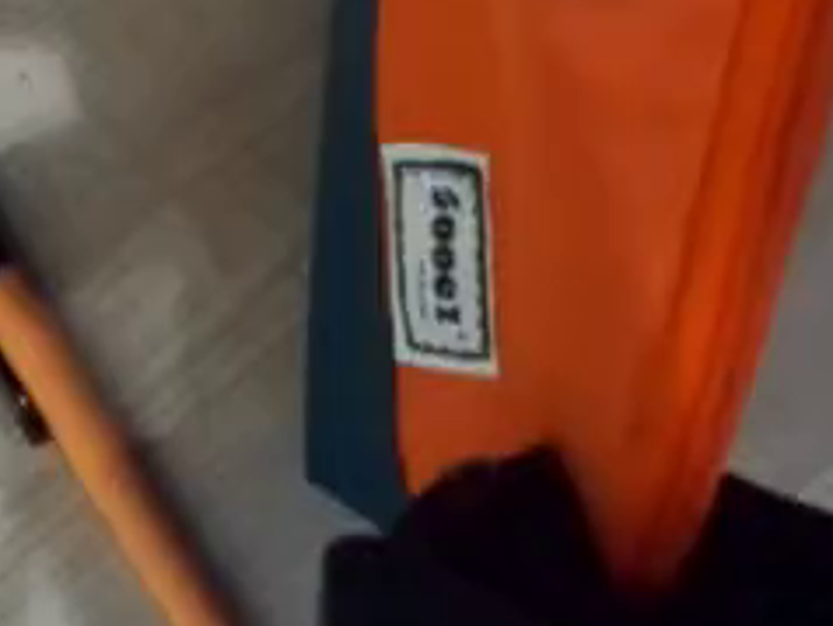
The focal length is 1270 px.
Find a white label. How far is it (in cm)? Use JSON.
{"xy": [442, 309], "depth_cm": 21.1}
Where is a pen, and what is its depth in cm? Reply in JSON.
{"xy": [15, 333], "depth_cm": 22.2}
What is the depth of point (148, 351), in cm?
23.8
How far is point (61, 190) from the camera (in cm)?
22.7
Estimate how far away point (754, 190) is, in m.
0.16
